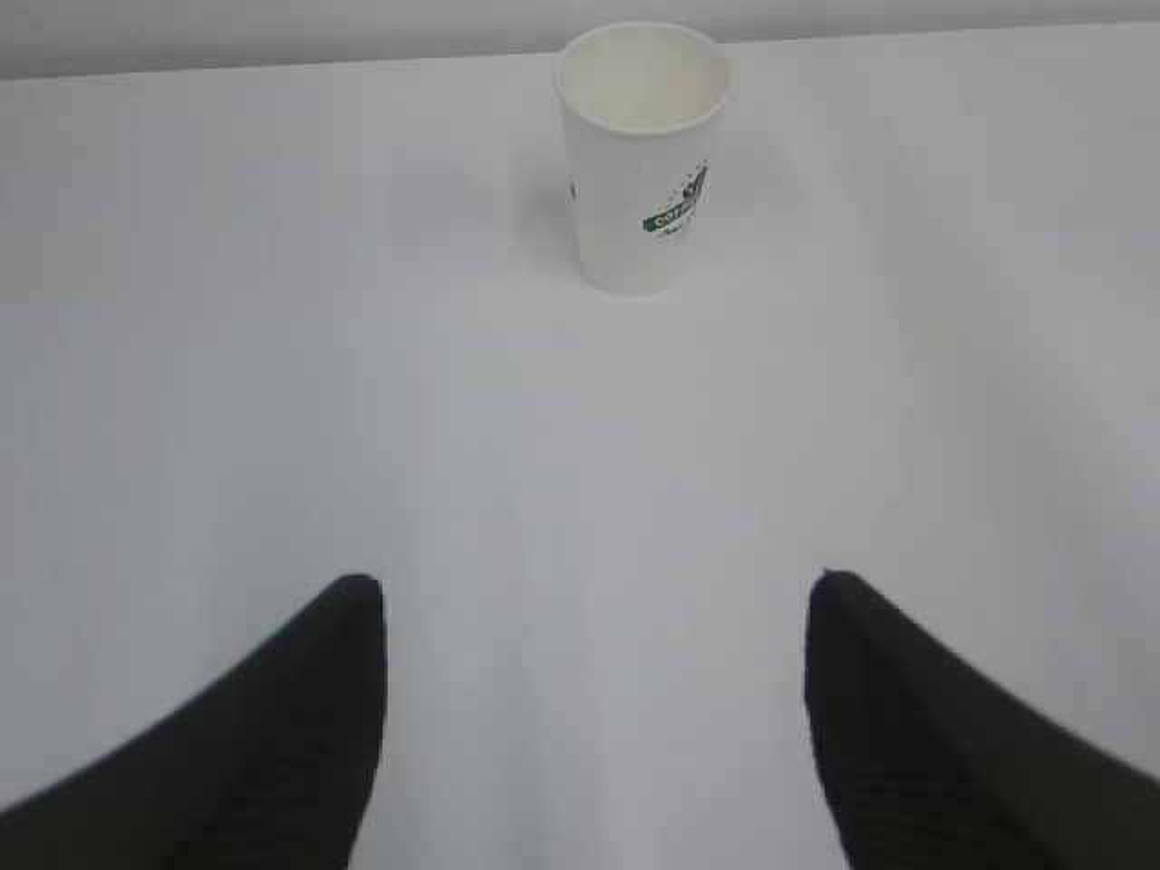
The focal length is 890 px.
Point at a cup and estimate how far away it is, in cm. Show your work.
Pixel: (644, 154)
Opposite edges: (568, 158), (711, 158)
Size in pixels = 711 - 568 = 143 px
Real size ≈ 6.8 cm
Depth = focal length * real size / size in pixels = 890 * 6.8 / 143 = 42.3 cm
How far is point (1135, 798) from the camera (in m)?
0.07
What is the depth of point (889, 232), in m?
0.52
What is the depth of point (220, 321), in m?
0.47
